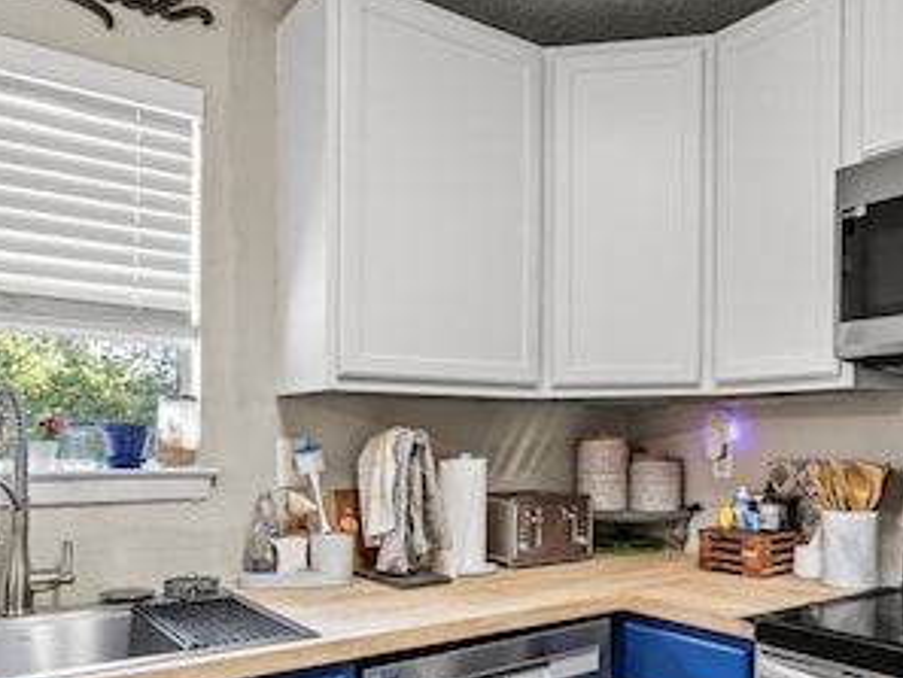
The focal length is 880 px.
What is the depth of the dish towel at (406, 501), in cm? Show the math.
Edges: (395, 426), (409, 575)
Real span: about 37.4 cm
Span in pixels = sqrt((409 - 395)^2 + (575 - 426)^2) = 150 px
Distance from the camera = focal length * real span / span in pixels = 880 * 37.4 / 150 = 219.4 cm
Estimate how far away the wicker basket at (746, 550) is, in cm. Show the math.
Edges: (696, 551), (795, 554)
Real span: about 25.7 cm
Span in pixels = sqrt((795 - 696)^2 + (554 - 551)^2) = 99 px
Distance from the camera = focal length * real span / span in pixels = 880 * 25.7 / 99 = 228.4 cm
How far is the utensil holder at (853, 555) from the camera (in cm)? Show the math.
Edges: (849, 510), (849, 590)
Real span: about 19.1 cm
Span in pixels = 590 - 510 = 80 px
Distance from the camera = focal length * real span / span in pixels = 880 * 19.1 / 80 = 210.1 cm
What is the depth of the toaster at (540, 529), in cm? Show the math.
Edges: (487, 529), (592, 529)
Real span: about 28.9 cm
Span in pixels = 592 - 487 = 105 px
Distance from the camera = focal length * real span / span in pixels = 880 * 28.9 / 105 = 242.2 cm
